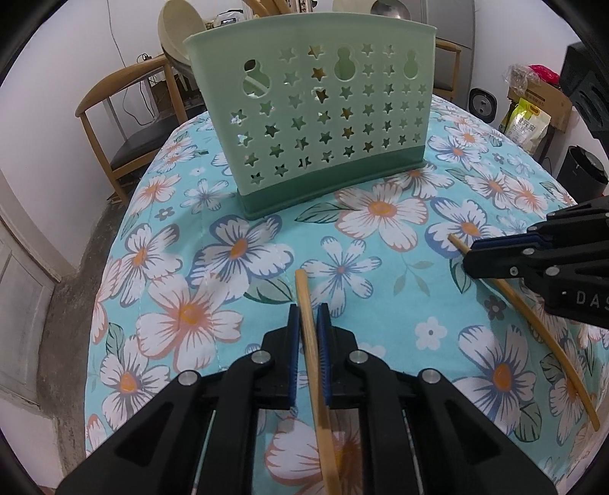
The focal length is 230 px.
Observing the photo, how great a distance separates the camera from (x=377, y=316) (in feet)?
0.378

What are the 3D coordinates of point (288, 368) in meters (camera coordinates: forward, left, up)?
(0.076, 0.006, -0.039)

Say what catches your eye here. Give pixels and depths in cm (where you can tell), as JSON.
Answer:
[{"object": "light green utensil holder", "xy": [316, 110], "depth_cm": 13.4}, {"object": "wooden chair", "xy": [138, 143], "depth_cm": 64.9}, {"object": "bamboo chopstick", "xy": [318, 381]}]

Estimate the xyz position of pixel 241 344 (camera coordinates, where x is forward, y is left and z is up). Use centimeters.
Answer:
(11.4, 3.3, -4.6)

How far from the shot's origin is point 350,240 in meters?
0.147

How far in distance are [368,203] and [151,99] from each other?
1.744m

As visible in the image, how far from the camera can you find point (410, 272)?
12.8cm

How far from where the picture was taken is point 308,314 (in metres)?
0.117

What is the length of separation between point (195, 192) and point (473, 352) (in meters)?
0.247

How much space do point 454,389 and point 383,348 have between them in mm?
50

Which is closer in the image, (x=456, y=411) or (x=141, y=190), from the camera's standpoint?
(x=456, y=411)

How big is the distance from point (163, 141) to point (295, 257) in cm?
78.1

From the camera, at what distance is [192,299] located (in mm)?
132

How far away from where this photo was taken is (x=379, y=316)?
115 millimetres

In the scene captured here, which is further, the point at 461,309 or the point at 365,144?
the point at 365,144

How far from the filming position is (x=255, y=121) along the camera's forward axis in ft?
0.417

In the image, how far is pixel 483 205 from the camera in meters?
0.155

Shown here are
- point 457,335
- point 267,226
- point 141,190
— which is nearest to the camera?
point 457,335
